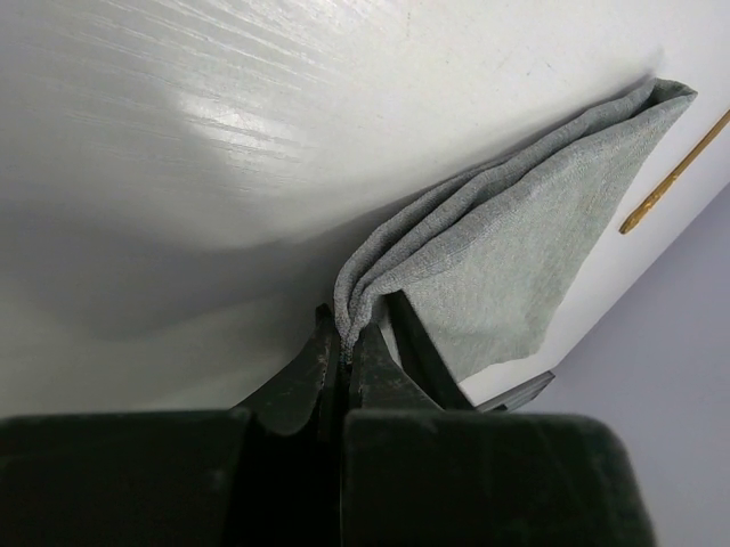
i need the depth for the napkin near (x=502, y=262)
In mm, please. approximately 238 millimetres
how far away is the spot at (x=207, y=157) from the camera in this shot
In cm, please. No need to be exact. approximately 10 centimetres
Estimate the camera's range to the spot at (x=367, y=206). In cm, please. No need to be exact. approximately 15 centimetres
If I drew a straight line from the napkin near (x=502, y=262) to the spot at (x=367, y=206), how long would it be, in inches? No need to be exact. approximately 4 inches
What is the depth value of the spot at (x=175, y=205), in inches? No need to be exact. approximately 4 inches
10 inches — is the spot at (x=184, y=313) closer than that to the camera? yes
